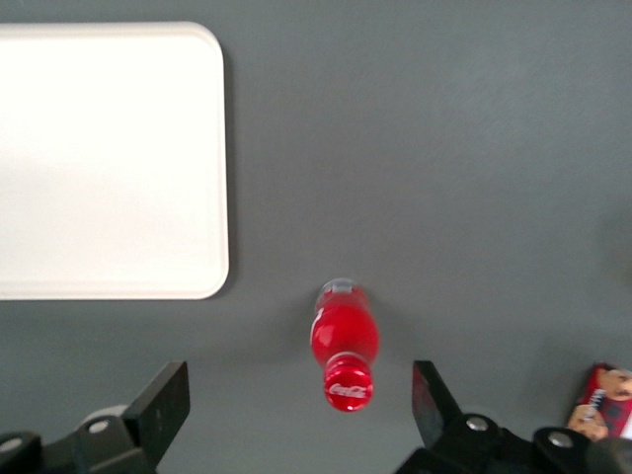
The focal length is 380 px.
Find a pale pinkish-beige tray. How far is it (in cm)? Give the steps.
Location: (110, 159)
Endpoints: (114, 24), (114, 299)
Apparent span = 299 - 24 = 275 px
Real span ≈ 27.4 cm
Depth = focal length × real span / apparent span = 380 × 27.4 / 275 = 37.9 cm
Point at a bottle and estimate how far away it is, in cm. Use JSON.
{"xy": [345, 331], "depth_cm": 27.0}
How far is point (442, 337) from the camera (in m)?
0.398
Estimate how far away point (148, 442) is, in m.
0.108
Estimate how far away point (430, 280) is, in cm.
39.2
